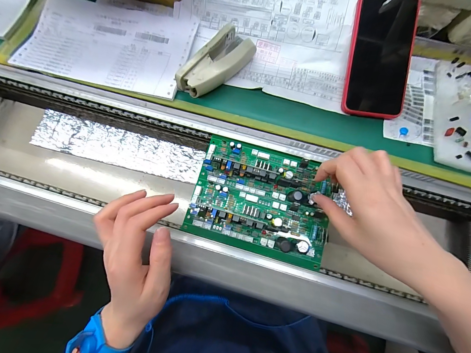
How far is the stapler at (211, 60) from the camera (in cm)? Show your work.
Edges: (189, 95), (249, 38)
Physical size ≈ 11.3 cm
Size in pixels = √((249 - 189)² + (95 - 38)²) = 83 px
Focal length ≈ 220 px
Depth = focal length × physical size / size in pixels = 220 × 11.3 / 83 = 30.0 cm
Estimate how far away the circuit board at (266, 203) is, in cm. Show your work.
Edges: (196, 181), (327, 221)
Physical size ≈ 17.1 cm
Size in pixels = √((327 - 196)² + (221 - 181)²) = 137 px
Depth = focal length × physical size / size in pixels = 220 × 17.1 / 137 = 27.5 cm
